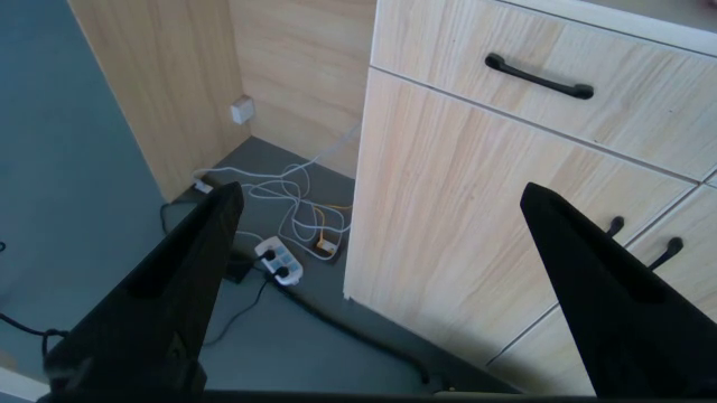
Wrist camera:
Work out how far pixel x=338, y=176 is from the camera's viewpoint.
Approx. 138.0 centimetres
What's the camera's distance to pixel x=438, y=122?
Approx. 56.7 centimetres
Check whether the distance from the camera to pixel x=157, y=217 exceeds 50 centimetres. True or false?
True
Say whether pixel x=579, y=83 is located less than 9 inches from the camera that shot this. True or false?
False
